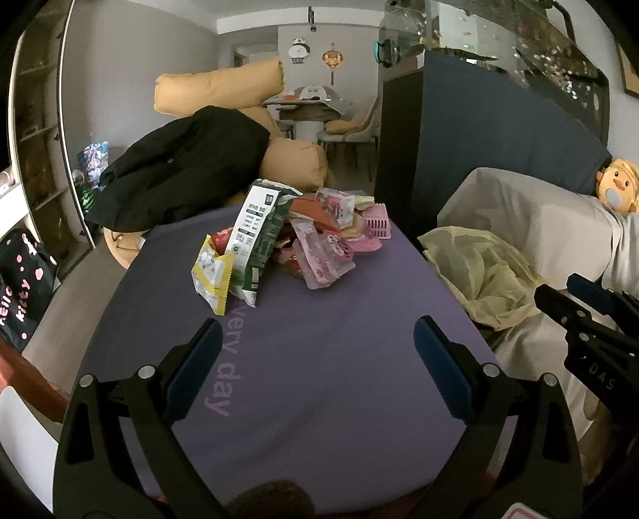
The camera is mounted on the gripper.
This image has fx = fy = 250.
(1) As seen in the photo, which lies farther from the camera: the surface at (234, 407) or the surface at (259, 276)?
(1) the surface at (259, 276) (2) the surface at (234, 407)
Solution: 1
(2) What's the camera depth reading for the surface at (289, 327)?
(1) 6 inches (2) 11 inches
Solution: 2
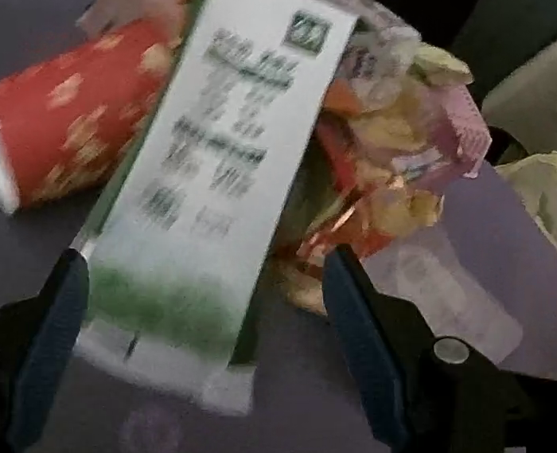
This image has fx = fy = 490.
(3) As seen in the photo, which lies farther from the camera: the surface at (20, 139) or the surface at (523, 173)?
(1) the surface at (20, 139) (2) the surface at (523, 173)
Solution: 2
(4) What's the camera depth reading for the surface at (422, 354)?
(1) 1 inch (2) 3 inches (3) 2 inches
Solution: 2
